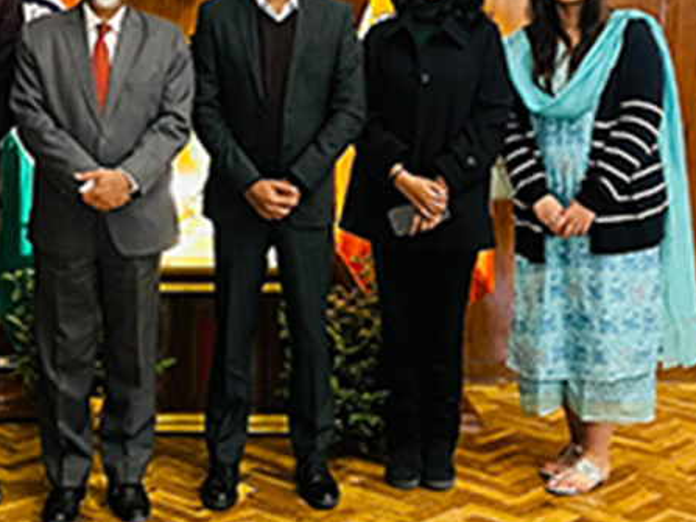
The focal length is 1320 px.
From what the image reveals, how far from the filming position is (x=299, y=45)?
305cm

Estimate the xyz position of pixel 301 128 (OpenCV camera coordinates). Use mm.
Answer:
(-109, -309, 3074)

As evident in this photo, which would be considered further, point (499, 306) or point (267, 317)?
point (499, 306)

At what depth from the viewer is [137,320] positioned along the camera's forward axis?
3060 mm

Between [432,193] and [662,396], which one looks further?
[662,396]

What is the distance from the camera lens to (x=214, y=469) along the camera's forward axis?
3.24 m

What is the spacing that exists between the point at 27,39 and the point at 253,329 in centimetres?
86

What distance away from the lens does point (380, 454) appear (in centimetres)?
369

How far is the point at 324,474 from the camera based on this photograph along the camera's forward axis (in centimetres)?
328

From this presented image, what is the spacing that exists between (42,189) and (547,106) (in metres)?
1.23

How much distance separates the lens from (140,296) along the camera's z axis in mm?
3054

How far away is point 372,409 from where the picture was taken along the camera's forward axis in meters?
3.69

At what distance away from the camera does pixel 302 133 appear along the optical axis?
3.07 metres

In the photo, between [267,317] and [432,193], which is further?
[267,317]

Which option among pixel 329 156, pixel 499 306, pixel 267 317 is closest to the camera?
pixel 329 156

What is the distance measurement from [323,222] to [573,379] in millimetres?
806

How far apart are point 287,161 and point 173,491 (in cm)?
91

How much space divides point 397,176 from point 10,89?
36.9 inches

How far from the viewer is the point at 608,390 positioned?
3.40 metres

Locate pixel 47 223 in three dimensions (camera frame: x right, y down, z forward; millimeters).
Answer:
(-687, -85, 2984)

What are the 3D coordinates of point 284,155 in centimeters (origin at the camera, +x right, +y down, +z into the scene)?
(-15, -25, 307)

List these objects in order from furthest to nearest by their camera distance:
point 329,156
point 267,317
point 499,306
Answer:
1. point 499,306
2. point 267,317
3. point 329,156

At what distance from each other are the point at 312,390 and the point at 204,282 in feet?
2.28
